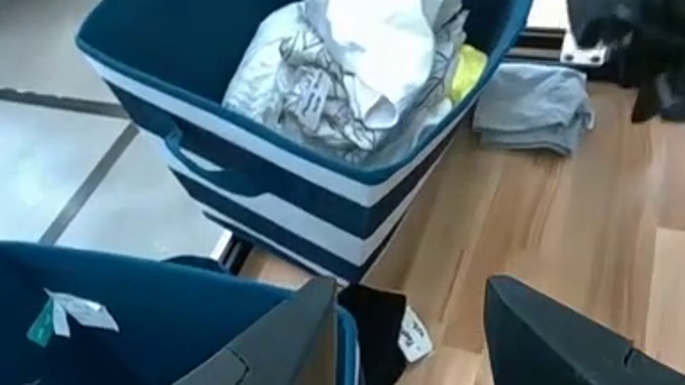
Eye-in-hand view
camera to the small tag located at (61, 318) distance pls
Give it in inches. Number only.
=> 16.3
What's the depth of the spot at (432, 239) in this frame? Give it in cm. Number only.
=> 61.5
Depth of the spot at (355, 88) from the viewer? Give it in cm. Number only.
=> 48.2
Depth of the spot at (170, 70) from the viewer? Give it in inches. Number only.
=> 21.1
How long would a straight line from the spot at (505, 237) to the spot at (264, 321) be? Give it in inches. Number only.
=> 21.4
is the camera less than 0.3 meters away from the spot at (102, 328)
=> Nope
